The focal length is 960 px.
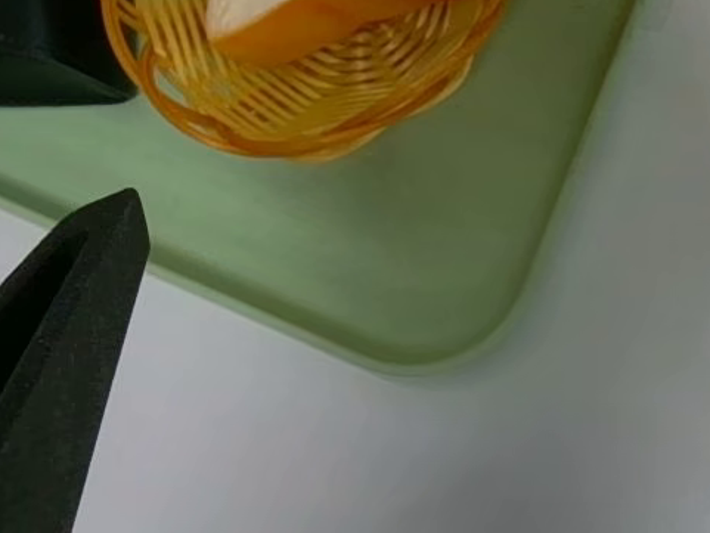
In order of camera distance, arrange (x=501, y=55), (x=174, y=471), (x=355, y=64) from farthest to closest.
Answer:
(x=174, y=471) → (x=501, y=55) → (x=355, y=64)

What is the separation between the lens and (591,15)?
25.1cm

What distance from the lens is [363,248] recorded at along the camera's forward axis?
0.870 feet

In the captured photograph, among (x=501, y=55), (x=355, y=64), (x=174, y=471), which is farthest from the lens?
(x=174, y=471)

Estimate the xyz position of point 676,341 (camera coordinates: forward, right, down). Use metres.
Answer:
(0.237, 0.082, 0.019)

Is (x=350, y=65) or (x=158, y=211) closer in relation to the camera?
(x=350, y=65)

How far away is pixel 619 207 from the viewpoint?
0.24 meters

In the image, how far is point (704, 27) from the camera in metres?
0.24

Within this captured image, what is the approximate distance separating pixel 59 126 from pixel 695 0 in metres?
0.19

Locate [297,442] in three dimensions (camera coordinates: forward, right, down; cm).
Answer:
(26.8, -1.5, 4.9)

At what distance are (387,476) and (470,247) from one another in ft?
0.21

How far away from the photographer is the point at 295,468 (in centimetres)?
26.7

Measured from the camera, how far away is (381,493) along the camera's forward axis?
0.26 m

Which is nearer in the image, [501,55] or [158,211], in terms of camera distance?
[501,55]

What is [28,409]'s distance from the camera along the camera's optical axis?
8.5 cm

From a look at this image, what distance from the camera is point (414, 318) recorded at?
259 mm

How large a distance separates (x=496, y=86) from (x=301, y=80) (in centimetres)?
5.4

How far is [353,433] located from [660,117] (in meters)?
0.12

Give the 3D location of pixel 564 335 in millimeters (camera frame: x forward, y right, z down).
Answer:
(246, 55, 18)

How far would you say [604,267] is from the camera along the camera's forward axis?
245mm

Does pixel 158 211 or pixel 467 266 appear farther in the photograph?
pixel 158 211

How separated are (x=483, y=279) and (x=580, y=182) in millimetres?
36

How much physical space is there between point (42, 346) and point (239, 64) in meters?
0.16
